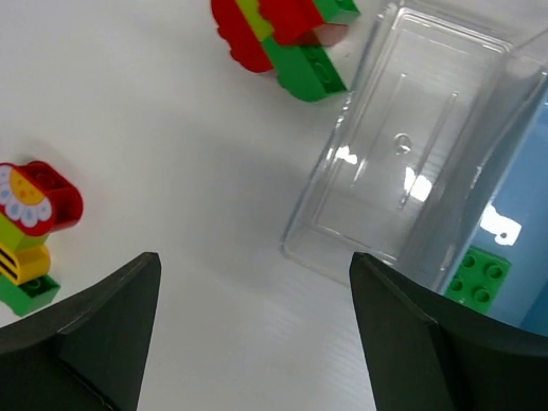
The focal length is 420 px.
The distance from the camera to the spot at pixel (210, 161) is 289 millimeters.
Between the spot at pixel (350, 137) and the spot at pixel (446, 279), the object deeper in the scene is the spot at pixel (350, 137).
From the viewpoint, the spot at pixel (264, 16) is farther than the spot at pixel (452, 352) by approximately 142 millimeters.
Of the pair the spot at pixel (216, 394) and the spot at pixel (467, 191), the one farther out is the spot at pixel (216, 394).
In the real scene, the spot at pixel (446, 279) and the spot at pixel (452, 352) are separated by 132 millimeters, point to point.
